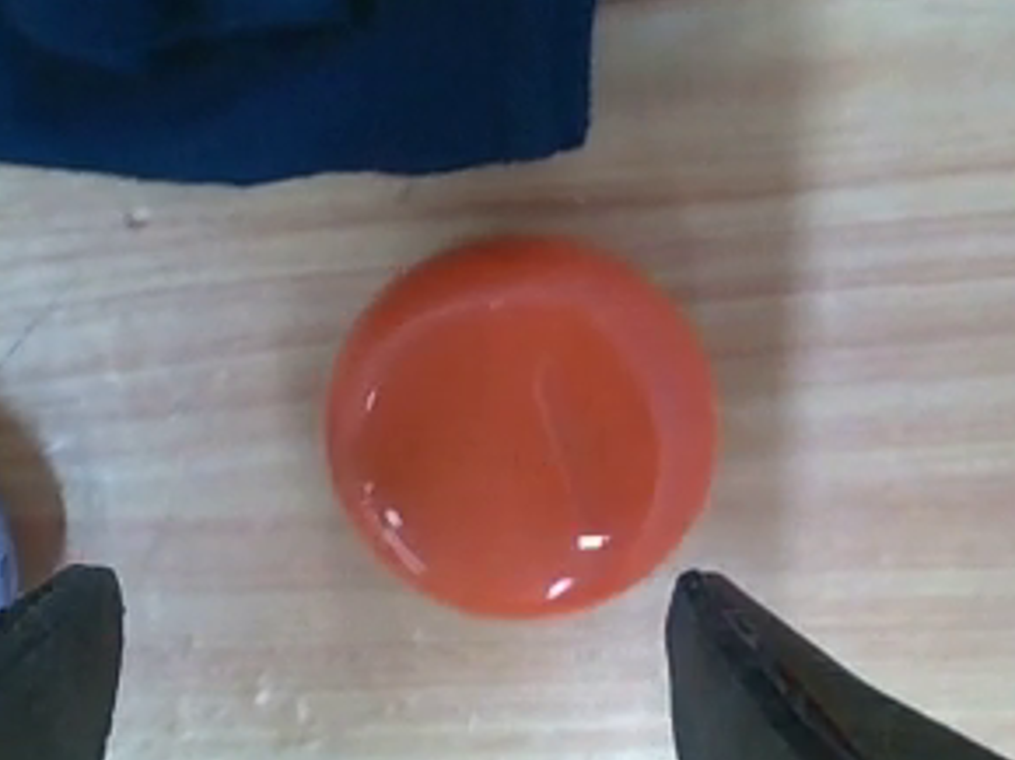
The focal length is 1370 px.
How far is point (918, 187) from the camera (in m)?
0.17
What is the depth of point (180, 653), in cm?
19.9
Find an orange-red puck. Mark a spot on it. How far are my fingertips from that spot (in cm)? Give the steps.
Where the fingertips would meet: pixel (389, 608), depth ≈ 14.9 cm
Orange-red puck: pixel (523, 394), depth ≈ 16.5 cm
Ahead = object depth - fingertip depth = 16.5 - 14.9 = 1.6 cm
Right of the fingertips ≈ 1.5 cm
Down from the fingertips ≈ -2.4 cm
Total distance = sqrt(ahead^2 + right^2 + down^2) = sqrt(1.6^2 + 1.5^2 + (-2.4)^2) = 3.3 cm
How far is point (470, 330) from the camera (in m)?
0.17
